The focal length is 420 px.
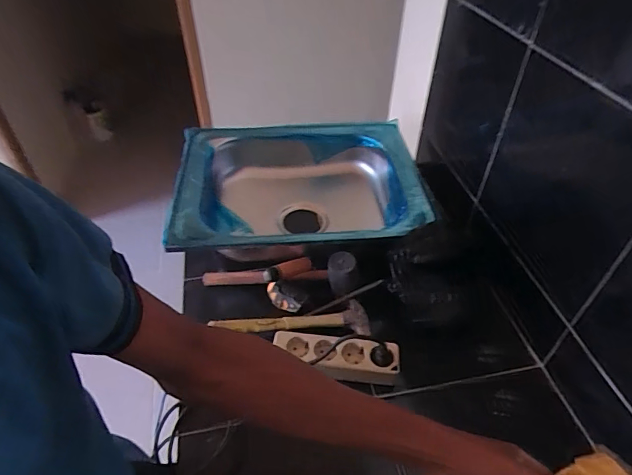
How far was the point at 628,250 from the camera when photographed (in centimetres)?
51.7

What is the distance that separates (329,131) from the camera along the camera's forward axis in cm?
105.2

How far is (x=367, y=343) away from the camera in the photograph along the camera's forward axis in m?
0.696

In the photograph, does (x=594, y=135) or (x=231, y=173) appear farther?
(x=231, y=173)

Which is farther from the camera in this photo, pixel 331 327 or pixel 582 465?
pixel 331 327

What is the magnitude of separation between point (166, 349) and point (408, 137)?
96.7cm

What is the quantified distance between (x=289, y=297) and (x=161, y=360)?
39.7 cm

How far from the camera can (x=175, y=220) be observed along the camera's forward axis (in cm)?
78.8

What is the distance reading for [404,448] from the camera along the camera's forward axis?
40.4 centimetres

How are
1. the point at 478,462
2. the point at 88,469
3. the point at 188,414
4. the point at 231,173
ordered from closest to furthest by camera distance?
the point at 88,469 → the point at 478,462 → the point at 188,414 → the point at 231,173

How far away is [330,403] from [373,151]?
0.775m

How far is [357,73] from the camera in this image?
3.233 ft

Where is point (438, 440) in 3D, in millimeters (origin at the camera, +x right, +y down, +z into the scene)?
(119, 197, 411)

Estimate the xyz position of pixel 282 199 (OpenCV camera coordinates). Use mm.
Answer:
(-85, -97, 1077)

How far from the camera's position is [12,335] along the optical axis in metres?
0.236

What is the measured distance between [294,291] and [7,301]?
21.73 inches

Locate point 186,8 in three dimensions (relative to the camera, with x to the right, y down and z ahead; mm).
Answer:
(-581, -1023, 1893)

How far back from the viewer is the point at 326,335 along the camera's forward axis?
0.700 metres

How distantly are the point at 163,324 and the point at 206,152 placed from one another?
694 mm

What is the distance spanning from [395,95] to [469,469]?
2.786 ft

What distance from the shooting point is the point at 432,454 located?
0.404 meters

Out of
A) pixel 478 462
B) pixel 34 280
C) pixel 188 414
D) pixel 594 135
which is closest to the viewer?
pixel 34 280

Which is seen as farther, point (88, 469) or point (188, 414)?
point (188, 414)
